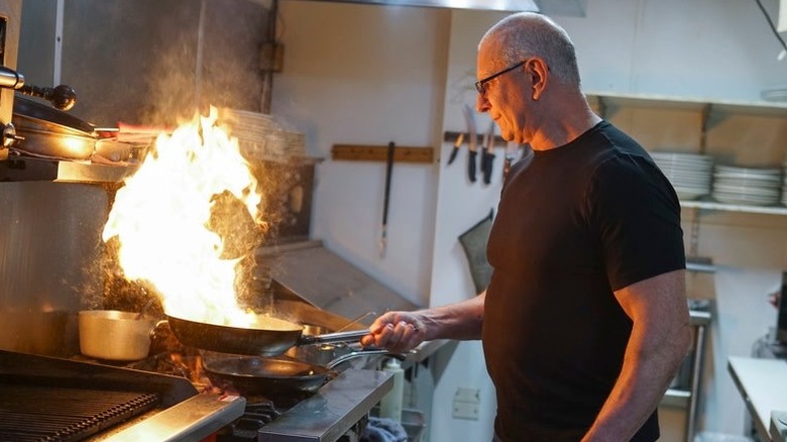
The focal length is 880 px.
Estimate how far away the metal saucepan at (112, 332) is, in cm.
228.9
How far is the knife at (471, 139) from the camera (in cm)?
421.5
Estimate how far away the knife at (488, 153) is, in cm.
419.9
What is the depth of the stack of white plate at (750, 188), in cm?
397.3
